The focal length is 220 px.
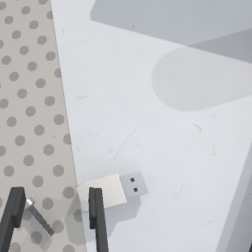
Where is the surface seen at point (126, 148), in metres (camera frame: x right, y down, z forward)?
(-0.001, 0.014, 0.133)

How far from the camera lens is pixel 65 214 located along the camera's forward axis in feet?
0.404

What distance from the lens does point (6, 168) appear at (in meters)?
0.126

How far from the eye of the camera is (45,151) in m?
0.130

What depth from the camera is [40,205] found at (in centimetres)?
12.3

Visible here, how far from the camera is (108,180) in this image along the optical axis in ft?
0.389

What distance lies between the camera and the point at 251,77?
0.147 m

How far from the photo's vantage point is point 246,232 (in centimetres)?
12.8

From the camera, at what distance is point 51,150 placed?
0.428 feet

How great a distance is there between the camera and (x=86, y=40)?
0.148 m
